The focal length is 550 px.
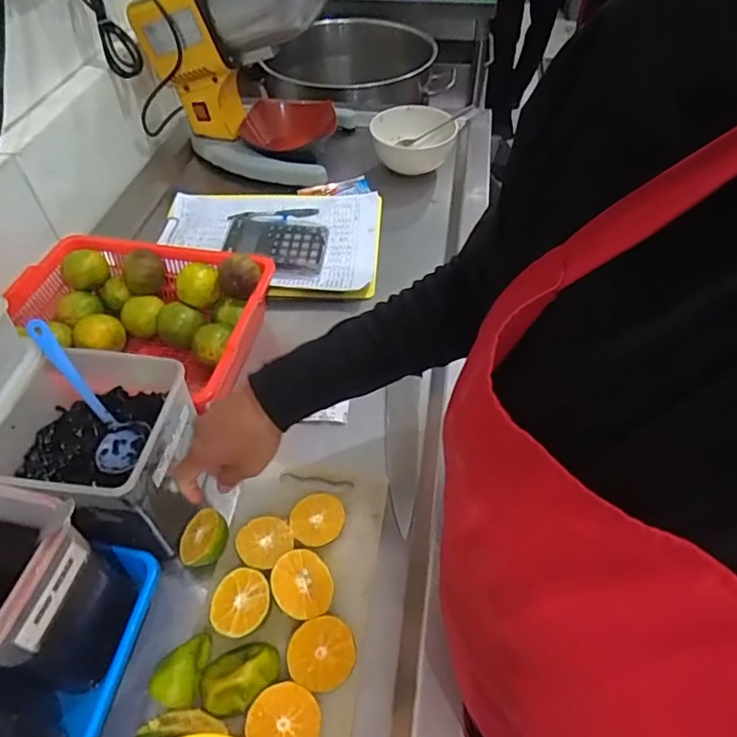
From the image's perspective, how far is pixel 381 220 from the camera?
82.6 cm

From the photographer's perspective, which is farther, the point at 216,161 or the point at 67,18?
the point at 216,161

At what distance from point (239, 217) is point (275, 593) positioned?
0.562 meters

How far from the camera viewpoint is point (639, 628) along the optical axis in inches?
7.79

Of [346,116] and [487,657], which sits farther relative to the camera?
[346,116]

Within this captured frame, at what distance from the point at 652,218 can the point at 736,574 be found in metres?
0.127

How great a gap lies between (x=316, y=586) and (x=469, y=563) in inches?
9.46

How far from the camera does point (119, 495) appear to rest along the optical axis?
42.2 centimetres

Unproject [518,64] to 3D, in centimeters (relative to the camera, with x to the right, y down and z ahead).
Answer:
(63.6, -129.0, 235.9)

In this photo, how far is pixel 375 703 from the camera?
17.78 inches

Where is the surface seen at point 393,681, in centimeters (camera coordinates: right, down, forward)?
(2.0, 26.1, 46.2)

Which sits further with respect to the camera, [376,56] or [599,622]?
[376,56]

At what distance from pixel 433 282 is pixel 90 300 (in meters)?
0.451

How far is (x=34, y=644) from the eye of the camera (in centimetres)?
36.2

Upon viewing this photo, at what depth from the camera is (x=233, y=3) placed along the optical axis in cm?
77.4

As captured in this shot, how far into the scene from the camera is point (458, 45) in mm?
1459

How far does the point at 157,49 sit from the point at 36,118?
0.711ft

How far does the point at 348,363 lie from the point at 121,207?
1.972 ft

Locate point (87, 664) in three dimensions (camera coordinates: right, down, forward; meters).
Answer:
(-0.222, 0.233, 0.438)

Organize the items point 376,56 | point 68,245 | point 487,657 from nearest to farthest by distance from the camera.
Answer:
point 487,657 < point 68,245 < point 376,56

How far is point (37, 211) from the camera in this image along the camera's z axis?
75.3cm

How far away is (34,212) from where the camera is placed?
751mm

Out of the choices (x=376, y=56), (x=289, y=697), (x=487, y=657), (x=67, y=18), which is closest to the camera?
(x=487, y=657)
